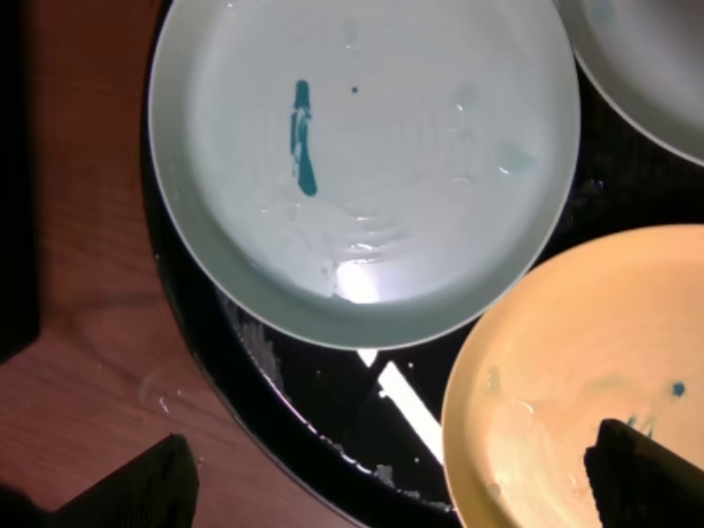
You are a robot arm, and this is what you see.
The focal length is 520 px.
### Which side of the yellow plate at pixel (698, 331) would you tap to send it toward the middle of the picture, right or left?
Right

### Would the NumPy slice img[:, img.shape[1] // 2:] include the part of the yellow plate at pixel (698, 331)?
Yes

